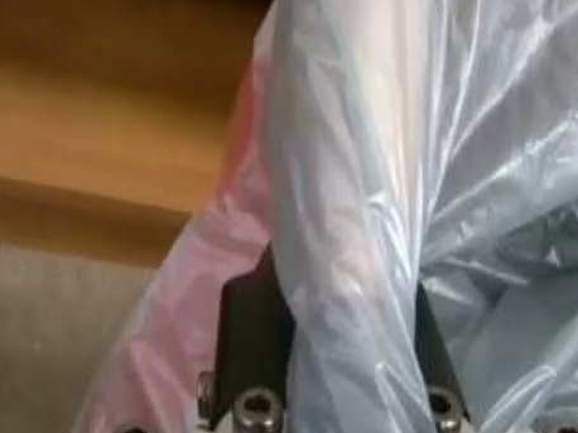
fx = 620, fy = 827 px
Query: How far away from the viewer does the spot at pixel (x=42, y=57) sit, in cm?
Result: Approximately 42.8 cm.
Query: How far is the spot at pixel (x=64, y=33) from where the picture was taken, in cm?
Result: Approximately 44.7 cm.
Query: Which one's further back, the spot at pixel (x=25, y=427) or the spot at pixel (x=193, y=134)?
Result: The spot at pixel (x=193, y=134).
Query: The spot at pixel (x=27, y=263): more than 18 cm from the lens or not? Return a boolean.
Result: True
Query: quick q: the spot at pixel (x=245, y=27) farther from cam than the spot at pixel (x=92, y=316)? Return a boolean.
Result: True
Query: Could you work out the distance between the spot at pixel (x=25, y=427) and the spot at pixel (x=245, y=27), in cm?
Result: Approximately 29.8 cm.
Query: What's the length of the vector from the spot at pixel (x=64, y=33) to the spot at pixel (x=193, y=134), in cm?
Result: Approximately 11.0 cm.
